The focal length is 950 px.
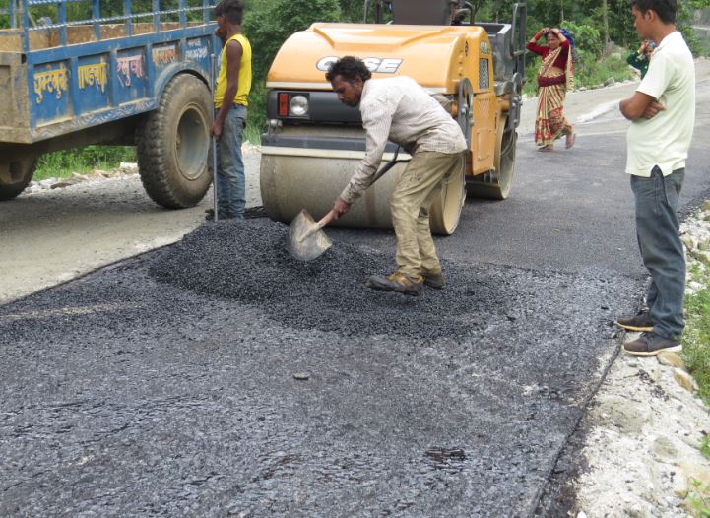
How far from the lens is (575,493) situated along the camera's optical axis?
3613mm

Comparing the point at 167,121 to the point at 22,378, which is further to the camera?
the point at 167,121

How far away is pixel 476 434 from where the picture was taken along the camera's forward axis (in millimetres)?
3986

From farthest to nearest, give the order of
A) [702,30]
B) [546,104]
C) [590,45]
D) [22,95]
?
[702,30]
[590,45]
[546,104]
[22,95]

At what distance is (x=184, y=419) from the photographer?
13.2 ft

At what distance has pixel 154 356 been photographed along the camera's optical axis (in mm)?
4793

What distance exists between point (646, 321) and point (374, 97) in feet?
6.65

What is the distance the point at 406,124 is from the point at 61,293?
2.36 meters

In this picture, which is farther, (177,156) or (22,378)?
(177,156)

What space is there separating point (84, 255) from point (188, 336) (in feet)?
7.04

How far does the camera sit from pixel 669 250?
5.02m

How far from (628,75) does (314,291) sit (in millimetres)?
22595

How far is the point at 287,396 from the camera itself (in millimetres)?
4305

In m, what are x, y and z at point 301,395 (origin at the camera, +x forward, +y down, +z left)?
(4.32, 0.62, 0.24)

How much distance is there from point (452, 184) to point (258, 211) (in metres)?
1.79

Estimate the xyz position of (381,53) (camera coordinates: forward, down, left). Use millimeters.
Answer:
(7160, -1546, -200)

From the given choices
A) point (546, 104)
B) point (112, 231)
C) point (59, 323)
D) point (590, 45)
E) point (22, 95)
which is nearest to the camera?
point (59, 323)

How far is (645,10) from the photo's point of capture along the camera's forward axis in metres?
4.82

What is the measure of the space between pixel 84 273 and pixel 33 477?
3.02m

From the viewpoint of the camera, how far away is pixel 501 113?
8820 millimetres

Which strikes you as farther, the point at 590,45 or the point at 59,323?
the point at 590,45

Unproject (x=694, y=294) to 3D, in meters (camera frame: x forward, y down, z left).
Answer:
(6.67, 0.25, -2.38)

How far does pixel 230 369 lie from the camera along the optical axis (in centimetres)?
461
